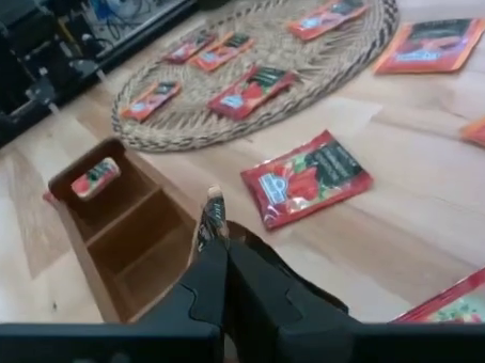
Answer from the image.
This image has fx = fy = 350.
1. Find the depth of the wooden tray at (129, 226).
Along the camera's viewing axis, the wooden tray at (129, 226) is 9.5 in out.
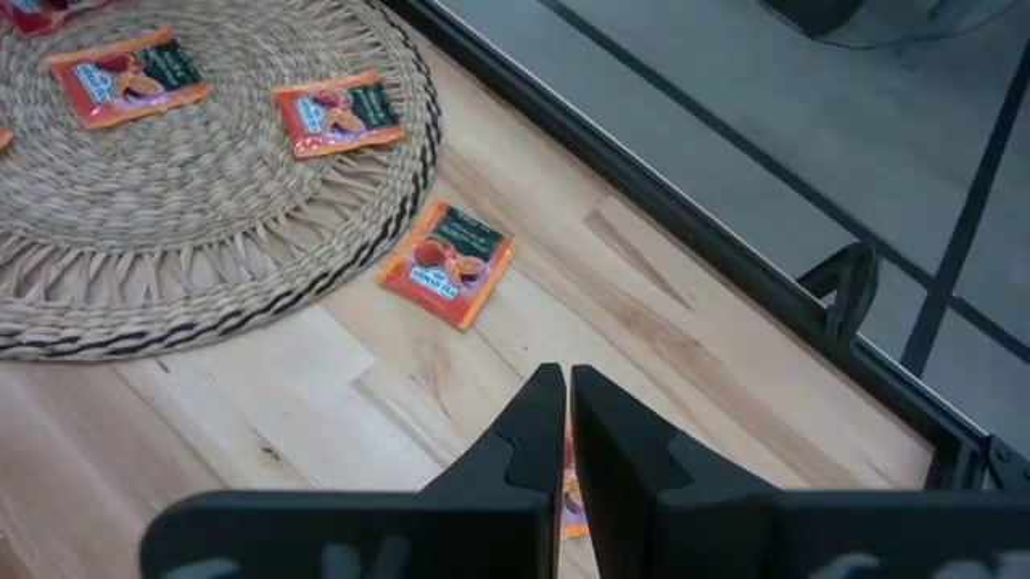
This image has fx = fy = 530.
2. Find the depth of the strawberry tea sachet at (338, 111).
Along the camera's viewing axis, the strawberry tea sachet at (338, 111) is 14.5 in out.
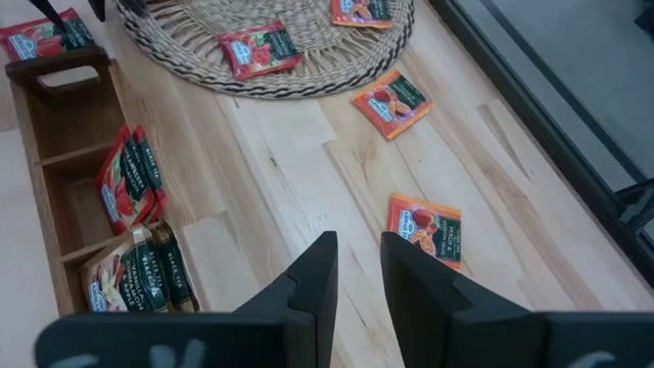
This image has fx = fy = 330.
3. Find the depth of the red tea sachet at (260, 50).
Along the camera's viewing axis, the red tea sachet at (260, 50) is 14.2 in out.
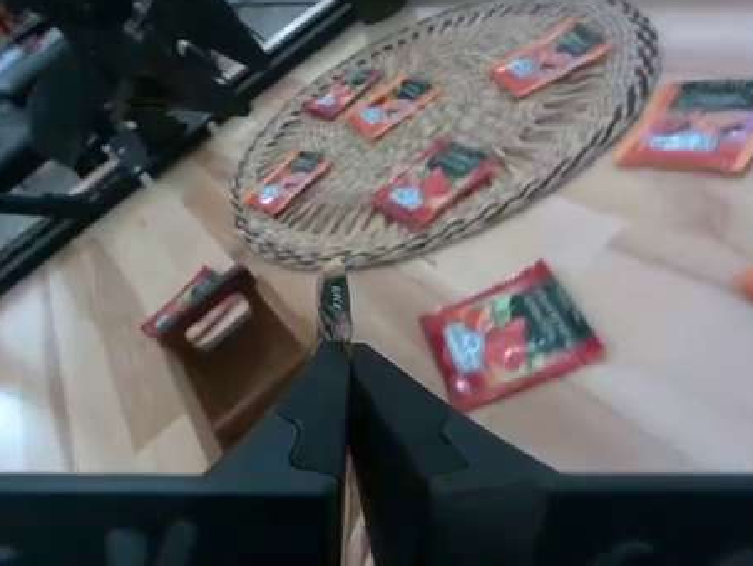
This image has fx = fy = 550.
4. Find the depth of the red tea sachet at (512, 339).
Along the camera's viewing axis, the red tea sachet at (512, 339) is 10.8 in out.
